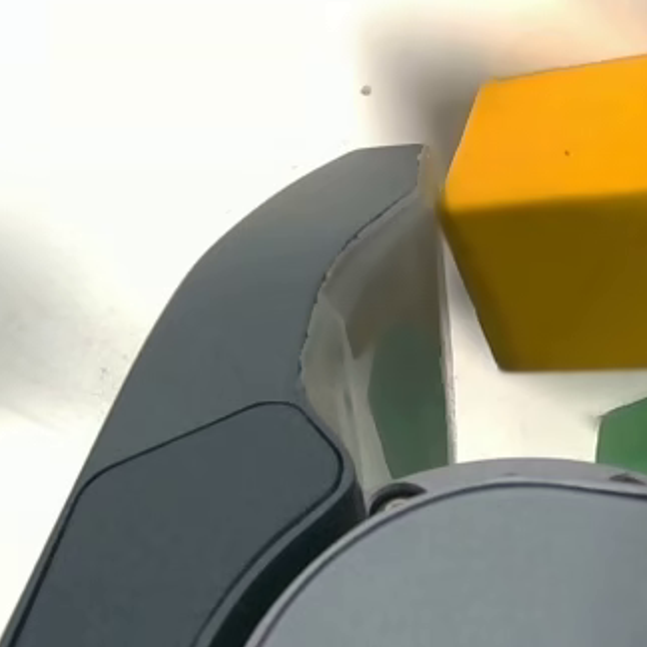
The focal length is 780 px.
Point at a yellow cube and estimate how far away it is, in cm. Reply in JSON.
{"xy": [590, 214], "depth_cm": 11.1}
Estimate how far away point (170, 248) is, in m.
0.21
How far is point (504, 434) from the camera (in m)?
0.23
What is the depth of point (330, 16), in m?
0.15
